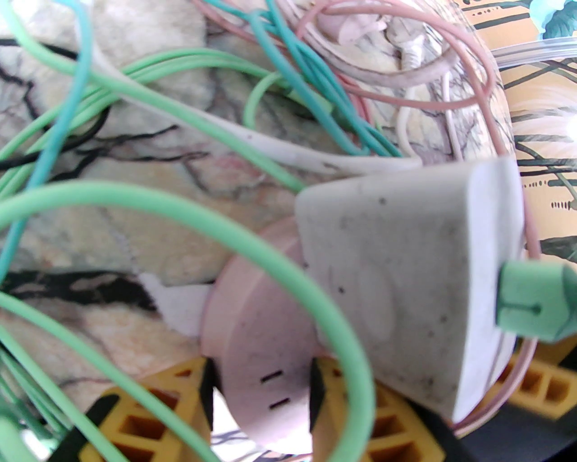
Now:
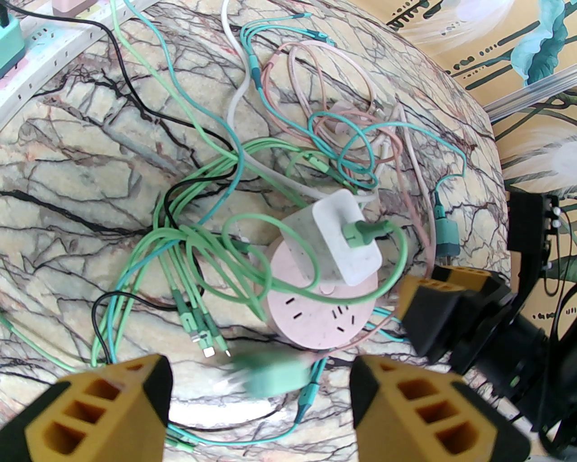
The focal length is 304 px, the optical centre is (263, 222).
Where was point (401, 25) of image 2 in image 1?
out of view
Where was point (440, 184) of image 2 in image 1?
[469, 138]
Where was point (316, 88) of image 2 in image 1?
out of view
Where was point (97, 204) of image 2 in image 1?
out of view
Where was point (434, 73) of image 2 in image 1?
[447, 0]
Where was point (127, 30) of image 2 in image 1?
out of view
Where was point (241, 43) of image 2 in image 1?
out of view
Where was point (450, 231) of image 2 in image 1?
hidden
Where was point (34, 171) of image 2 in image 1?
out of view
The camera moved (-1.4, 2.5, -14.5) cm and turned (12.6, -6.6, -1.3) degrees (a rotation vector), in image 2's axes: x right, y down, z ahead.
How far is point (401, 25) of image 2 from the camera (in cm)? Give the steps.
Same point in image 1: out of view, so can't triangulate
Estimated depth ≈ 44.2 cm
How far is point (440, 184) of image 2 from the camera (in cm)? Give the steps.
Same point in image 1: (469, 138)
Lens distortion: too large to triangulate
Estimated depth ≈ 37.3 cm
